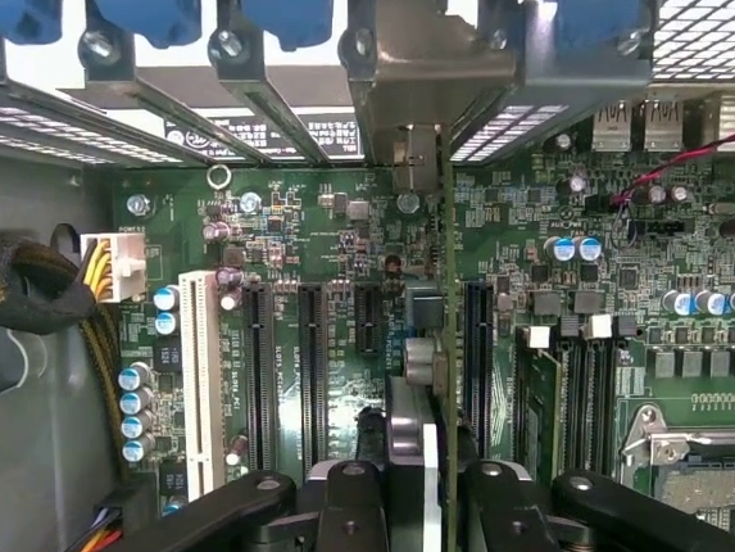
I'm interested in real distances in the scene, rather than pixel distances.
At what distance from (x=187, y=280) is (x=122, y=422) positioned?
0.06m

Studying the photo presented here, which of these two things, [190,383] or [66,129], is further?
[190,383]

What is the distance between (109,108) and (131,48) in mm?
29

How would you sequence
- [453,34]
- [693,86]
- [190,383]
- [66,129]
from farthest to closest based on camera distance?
1. [190,383]
2. [693,86]
3. [66,129]
4. [453,34]

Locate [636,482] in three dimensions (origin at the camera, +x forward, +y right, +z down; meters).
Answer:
(0.193, 0.105, 0.080)

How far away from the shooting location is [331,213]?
0.615 ft

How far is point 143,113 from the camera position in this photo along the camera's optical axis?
0.350 feet

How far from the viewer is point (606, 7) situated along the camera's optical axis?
6.6cm

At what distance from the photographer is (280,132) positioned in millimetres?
131

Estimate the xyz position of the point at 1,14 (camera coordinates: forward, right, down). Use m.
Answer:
(0.069, -0.050, -0.036)

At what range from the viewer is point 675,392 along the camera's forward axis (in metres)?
0.19

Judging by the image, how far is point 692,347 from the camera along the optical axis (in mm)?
188

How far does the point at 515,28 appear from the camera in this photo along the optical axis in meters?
0.08

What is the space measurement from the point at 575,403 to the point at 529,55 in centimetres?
14.9

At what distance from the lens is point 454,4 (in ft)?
0.25

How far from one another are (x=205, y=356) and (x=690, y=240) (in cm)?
18.4

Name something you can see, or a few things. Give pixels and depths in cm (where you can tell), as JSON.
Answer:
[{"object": "motherboard", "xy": [346, 231], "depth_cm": 18.8}, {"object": "gpu", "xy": [448, 293]}]

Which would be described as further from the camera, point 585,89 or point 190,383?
point 190,383
